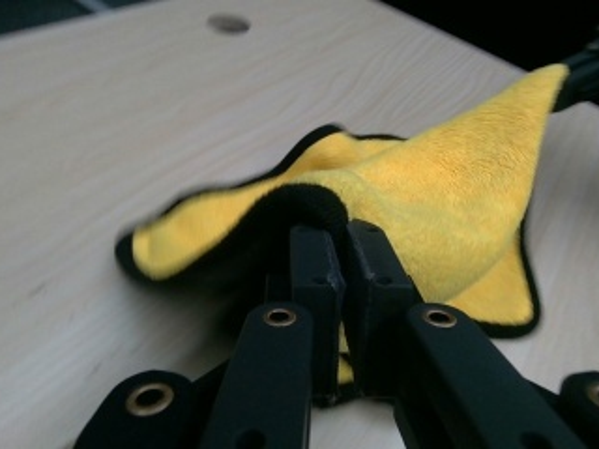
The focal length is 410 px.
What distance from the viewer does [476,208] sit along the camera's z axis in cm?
20.4

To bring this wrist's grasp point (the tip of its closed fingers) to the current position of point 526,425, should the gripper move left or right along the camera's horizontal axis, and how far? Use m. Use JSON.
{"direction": "right", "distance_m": 0.019}

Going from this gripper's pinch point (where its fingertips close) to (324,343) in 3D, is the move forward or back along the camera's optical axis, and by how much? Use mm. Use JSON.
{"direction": "back", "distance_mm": 33}

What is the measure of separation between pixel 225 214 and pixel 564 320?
0.24m

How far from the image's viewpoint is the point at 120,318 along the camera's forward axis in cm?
22.0

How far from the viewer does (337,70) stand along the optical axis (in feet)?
1.45

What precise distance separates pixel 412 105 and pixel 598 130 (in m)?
0.23

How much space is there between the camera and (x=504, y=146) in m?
0.22

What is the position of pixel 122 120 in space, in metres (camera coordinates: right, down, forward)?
(-0.143, -0.084, 0.327)

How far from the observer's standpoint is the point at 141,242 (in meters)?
0.24

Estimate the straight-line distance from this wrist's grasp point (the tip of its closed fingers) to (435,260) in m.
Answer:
0.08

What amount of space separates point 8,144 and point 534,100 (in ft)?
1.15

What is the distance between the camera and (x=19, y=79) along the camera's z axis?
337 mm

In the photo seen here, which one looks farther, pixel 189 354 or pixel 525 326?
pixel 525 326

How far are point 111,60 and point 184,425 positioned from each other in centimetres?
40.7

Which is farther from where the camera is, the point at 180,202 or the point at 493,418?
the point at 180,202

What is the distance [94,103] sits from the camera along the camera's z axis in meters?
0.33

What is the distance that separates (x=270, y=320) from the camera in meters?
0.07

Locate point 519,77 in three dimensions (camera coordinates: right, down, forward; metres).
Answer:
(0.280, -0.188, 0.516)

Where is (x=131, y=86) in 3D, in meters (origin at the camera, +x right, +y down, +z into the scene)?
(-0.149, -0.122, 0.358)

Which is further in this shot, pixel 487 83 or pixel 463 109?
pixel 487 83

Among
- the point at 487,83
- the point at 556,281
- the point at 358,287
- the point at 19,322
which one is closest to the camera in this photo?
the point at 358,287

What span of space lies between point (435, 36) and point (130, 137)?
1.444 ft

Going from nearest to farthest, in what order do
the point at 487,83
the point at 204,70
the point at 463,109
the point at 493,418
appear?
1. the point at 493,418
2. the point at 204,70
3. the point at 463,109
4. the point at 487,83

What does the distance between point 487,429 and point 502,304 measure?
9.91 inches

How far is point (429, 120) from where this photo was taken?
0.41 meters

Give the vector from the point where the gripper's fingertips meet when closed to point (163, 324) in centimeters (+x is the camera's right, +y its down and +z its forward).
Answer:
(-8.4, 4.8, 10.9)
